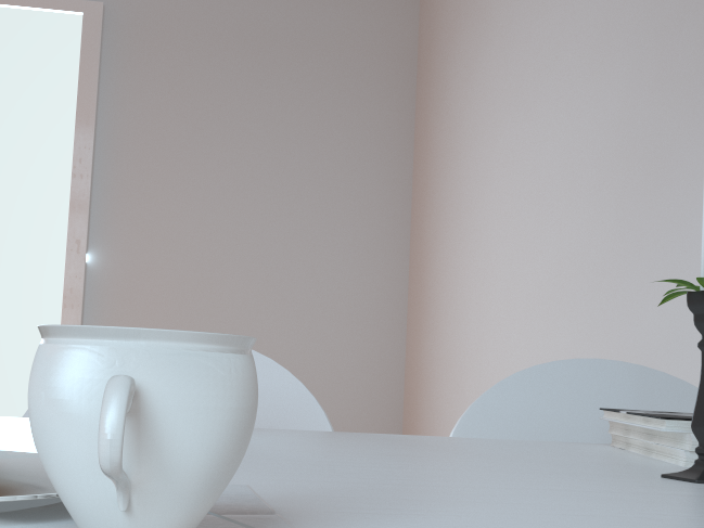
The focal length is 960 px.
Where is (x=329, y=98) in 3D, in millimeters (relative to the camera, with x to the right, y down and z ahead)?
(-83, -585, 3412)

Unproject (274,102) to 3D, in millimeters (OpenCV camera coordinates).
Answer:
(-271, -565, 3366)

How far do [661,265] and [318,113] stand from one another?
1797mm

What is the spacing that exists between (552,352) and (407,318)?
3.88 ft

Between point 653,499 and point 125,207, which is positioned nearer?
point 653,499

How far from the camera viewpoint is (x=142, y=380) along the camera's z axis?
0.92 feet

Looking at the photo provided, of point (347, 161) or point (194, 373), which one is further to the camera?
point (347, 161)

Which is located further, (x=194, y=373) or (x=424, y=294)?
(x=424, y=294)

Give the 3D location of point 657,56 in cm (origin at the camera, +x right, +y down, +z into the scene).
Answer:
(57, -39, 189)

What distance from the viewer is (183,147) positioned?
3276mm

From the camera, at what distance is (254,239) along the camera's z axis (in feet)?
10.8

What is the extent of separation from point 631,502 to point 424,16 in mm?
3084

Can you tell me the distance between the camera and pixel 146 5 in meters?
3.30

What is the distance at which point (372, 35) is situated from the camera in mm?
3473

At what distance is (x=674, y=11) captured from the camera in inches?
72.7

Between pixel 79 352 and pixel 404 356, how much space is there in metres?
3.12

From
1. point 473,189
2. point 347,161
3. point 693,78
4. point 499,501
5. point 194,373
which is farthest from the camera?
point 347,161

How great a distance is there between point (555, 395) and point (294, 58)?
2395 millimetres

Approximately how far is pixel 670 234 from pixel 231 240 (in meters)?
1.78

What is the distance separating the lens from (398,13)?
3504 mm

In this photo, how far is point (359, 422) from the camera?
10.9ft

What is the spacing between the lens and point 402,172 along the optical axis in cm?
345

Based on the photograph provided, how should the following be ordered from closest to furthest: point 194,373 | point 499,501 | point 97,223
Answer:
point 194,373, point 499,501, point 97,223
